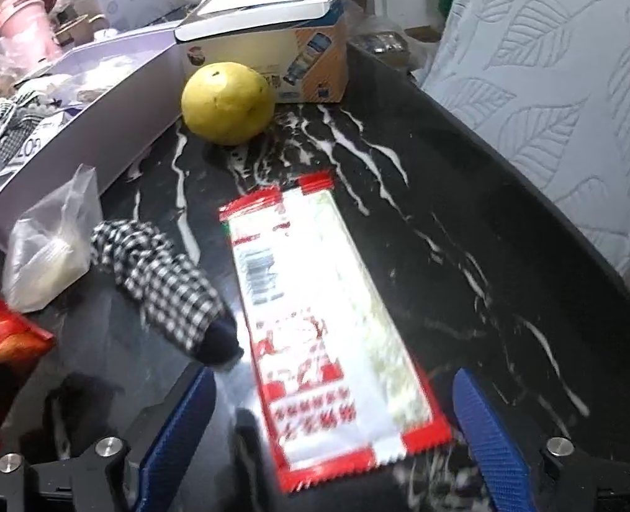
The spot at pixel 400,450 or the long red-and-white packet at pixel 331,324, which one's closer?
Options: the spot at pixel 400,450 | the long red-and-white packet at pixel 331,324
the spot at pixel 400,450
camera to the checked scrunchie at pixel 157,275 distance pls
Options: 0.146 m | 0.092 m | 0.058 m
0.146 m
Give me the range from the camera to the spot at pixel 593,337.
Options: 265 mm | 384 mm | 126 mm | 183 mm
126 mm
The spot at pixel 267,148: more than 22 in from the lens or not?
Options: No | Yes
No
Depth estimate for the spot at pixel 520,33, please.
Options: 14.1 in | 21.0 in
14.1 in
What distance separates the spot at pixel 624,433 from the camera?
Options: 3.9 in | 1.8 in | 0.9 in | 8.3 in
3.9 in
